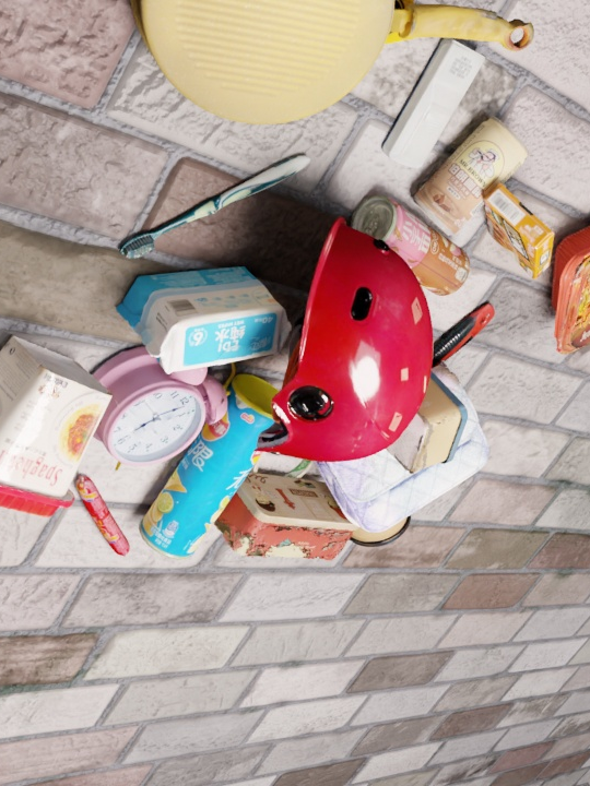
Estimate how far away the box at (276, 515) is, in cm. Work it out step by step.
Edge pixels: (219, 516), (355, 530)
Actual size across the view ≈ 16.0 cm
Size in pixels = √((355 − 219)² + (530 − 516)²) = 137 px
Focal length ≈ 1000 px
Depth = focal length × actual size ÷ size in pixels = 1000 × 16.0 ÷ 137 = 116.8 cm
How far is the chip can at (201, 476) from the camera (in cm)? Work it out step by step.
Edge pixels: (268, 383), (159, 551)
Actual size across the view ≈ 21.6 cm
Size in pixels = √((268 − 159)² + (551 − 383)²) = 200 px
Depth = focal length × actual size ÷ size in pixels = 1000 × 21.6 ÷ 200 = 108.0 cm
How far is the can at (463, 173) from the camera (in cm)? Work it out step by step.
Edge pixels: (516, 137), (434, 224)
Actual size across the view ≈ 12.1 cm
Size in pixels = √((516 − 434)² + (224 − 137)²) = 120 px
Depth = focal length × actual size ÷ size in pixels = 1000 × 12.1 ÷ 120 = 100.8 cm
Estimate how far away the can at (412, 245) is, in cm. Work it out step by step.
Edge pixels: (357, 205), (462, 285)
Actual size across the view ≈ 13.7 cm
Size in pixels = √((462 − 357)² + (285 − 205)²) = 132 px
Depth = focal length × actual size ÷ size in pixels = 1000 × 13.7 ÷ 132 = 103.8 cm
